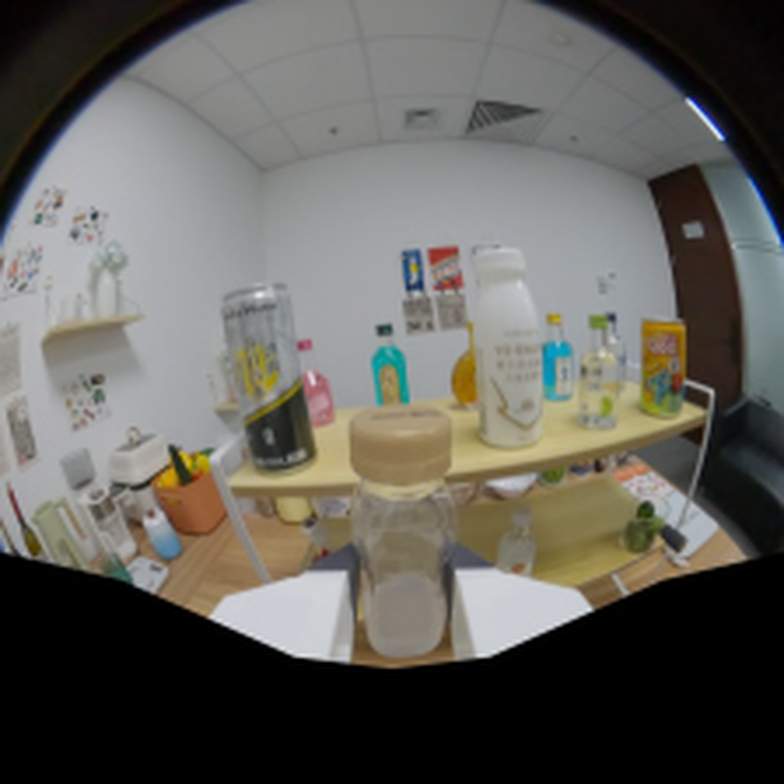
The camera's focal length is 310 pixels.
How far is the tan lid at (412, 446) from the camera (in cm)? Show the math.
True size ≈ 3.0 cm
Opposite edges: (351, 446), (449, 446)
Size in pixels = 449 - 351 = 98 px
Depth = focal length * true size / size in pixels = 310 * 3.0 / 98 = 9.5 cm
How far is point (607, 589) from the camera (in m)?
0.323
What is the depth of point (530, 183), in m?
1.693
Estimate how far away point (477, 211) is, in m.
1.783
